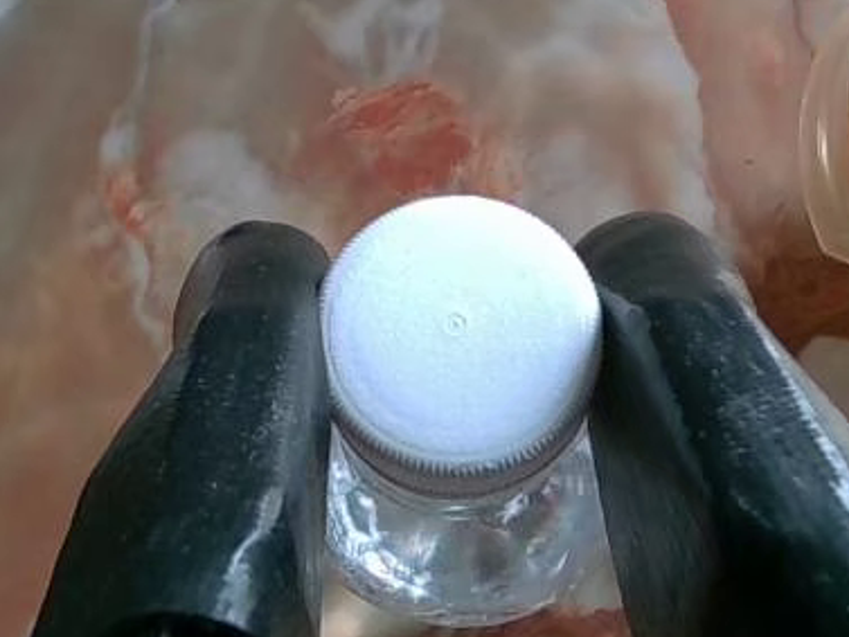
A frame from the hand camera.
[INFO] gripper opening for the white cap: 25 millimetres
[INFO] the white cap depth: 86 millimetres
